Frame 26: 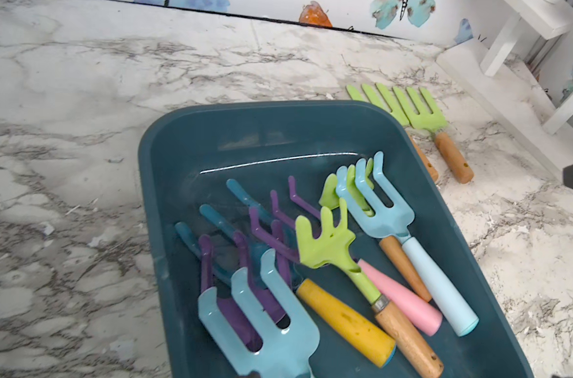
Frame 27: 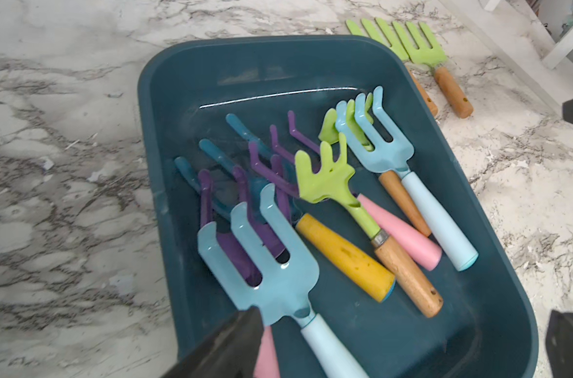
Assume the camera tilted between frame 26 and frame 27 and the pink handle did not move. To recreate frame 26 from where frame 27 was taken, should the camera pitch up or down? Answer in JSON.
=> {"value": "up"}
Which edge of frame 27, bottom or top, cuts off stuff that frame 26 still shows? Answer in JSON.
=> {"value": "top"}
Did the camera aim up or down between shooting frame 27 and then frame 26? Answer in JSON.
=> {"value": "up"}
